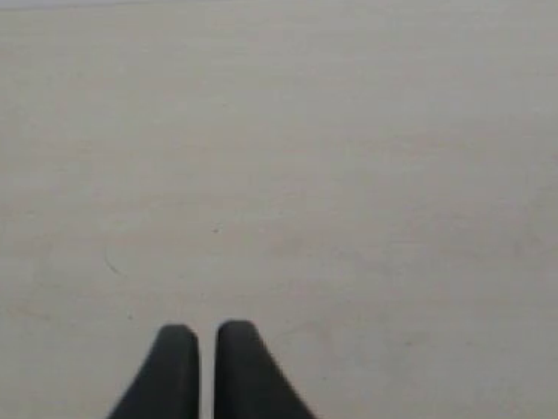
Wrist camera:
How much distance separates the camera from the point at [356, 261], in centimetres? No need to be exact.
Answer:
39 centimetres
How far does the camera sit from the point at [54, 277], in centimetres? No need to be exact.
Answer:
38 centimetres
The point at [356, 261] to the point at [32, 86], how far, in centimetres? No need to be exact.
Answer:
30 centimetres
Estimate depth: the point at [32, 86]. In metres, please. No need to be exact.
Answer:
0.55 metres
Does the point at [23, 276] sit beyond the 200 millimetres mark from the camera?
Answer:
Yes
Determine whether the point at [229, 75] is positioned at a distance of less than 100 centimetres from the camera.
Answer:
Yes
